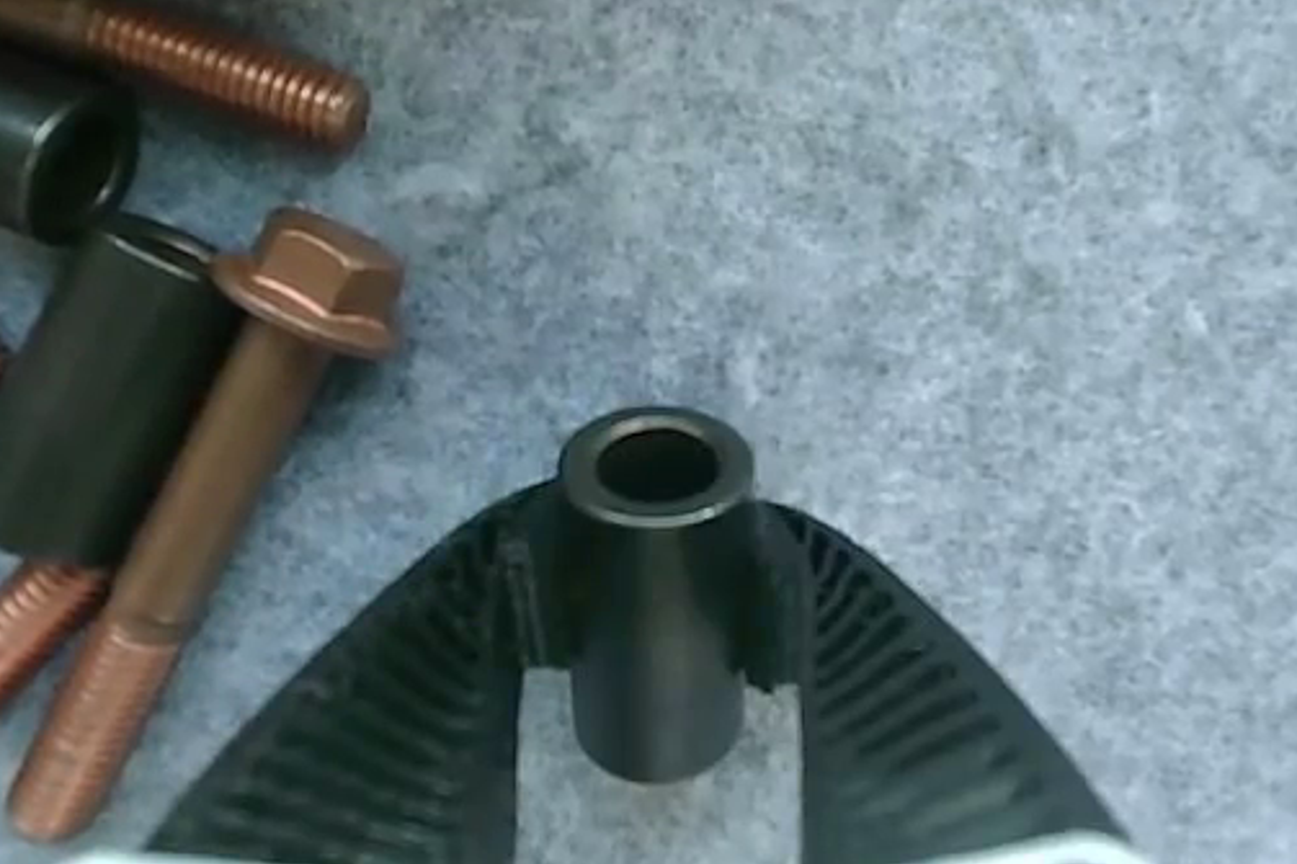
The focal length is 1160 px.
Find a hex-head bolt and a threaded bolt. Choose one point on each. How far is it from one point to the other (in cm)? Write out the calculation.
Hex-head bolt: at (321, 290), depth ≈ 11.6 cm
Threaded bolt: at (287, 96), depth ≈ 12.0 cm
Offset in the image plane ≈ 2.1 cm
Depth offset = 12.0 − 11.6 = 0.4 cm
Straight-line distance = √(offset in the image plane² + depth offset²) = √(2.1² + 0.4²) = 2.1 cm
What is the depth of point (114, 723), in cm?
12.6
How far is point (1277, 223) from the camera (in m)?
0.130
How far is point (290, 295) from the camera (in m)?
0.116
